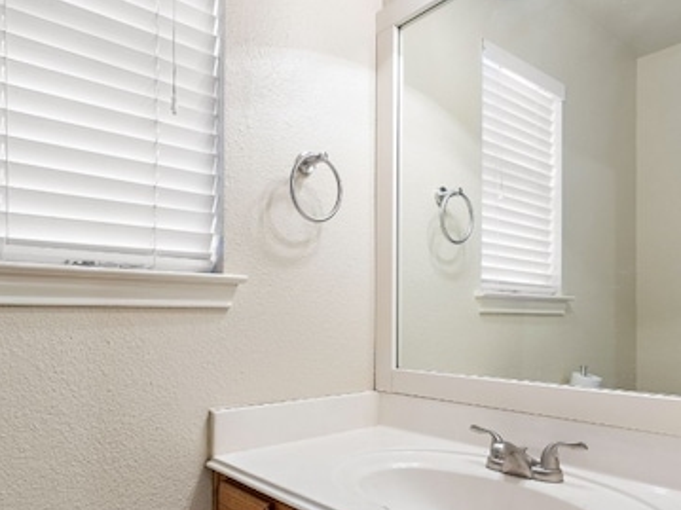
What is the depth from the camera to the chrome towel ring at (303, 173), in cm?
126.9
